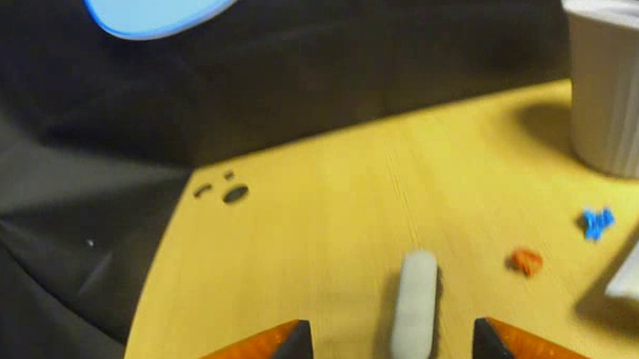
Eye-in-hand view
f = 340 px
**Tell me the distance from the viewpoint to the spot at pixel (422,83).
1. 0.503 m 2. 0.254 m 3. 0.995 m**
1. 0.503 m

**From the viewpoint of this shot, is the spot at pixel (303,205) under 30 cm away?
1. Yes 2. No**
2. No

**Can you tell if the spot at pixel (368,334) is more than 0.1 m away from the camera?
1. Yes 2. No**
1. Yes

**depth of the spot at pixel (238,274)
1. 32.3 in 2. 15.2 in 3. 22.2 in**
2. 15.2 in

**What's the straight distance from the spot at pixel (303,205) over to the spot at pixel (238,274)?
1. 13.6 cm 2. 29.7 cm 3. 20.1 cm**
1. 13.6 cm

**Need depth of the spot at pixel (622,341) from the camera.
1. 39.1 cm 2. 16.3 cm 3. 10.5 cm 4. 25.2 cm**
2. 16.3 cm

